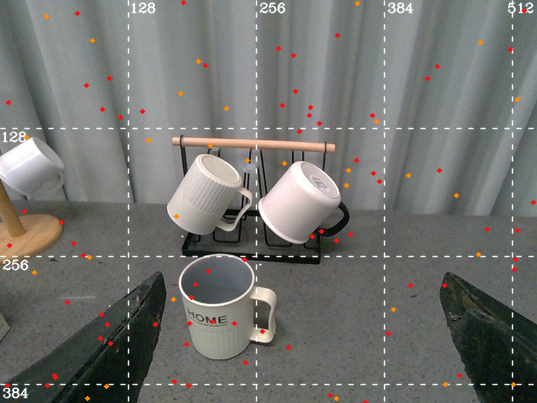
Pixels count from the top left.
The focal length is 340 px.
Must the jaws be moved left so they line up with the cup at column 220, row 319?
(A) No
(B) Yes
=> (B)
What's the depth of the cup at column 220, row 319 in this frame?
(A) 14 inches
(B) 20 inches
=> (A)
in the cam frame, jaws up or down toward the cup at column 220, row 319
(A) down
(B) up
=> (A)
